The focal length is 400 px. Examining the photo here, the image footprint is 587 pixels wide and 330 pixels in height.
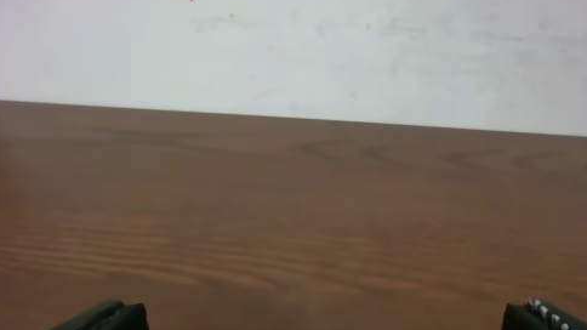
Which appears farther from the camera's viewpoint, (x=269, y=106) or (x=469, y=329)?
(x=269, y=106)

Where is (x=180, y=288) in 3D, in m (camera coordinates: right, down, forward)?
(-0.090, 0.098, 0.318)

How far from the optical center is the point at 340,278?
1.072 ft

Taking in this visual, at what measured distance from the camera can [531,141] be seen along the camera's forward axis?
0.572 m

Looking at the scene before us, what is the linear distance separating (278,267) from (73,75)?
0.481m

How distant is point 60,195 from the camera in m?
0.429

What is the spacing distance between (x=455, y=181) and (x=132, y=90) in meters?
0.488

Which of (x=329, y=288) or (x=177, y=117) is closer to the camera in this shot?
(x=329, y=288)

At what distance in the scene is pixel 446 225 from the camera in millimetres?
392

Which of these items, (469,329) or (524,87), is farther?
(524,87)

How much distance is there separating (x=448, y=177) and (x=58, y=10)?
0.575 m

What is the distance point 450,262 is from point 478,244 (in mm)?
45

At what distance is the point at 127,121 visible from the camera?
0.597 meters

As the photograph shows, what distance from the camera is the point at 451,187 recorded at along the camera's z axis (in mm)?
455

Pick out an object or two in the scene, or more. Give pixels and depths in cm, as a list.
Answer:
- pale wall (337, 38): 56.2 cm

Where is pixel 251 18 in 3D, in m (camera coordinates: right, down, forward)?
(-0.056, -0.202, 0.561)

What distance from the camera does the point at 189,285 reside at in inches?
12.63

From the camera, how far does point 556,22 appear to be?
525 millimetres
